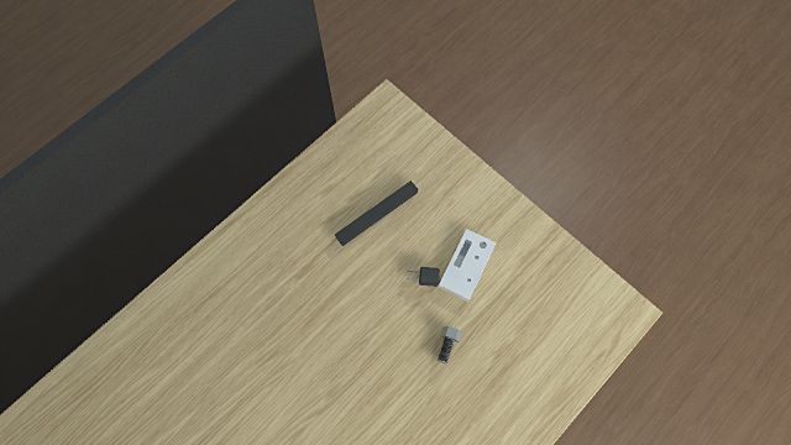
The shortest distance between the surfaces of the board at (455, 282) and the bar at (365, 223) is 0.098 meters.
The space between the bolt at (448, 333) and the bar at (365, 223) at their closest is 0.191 meters.
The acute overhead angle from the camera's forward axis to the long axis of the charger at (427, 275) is 85 deg.
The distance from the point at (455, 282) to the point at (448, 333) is 0.078 meters.
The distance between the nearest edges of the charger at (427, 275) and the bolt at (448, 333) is 0.060 meters.
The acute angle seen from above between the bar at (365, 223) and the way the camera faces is 53 deg.
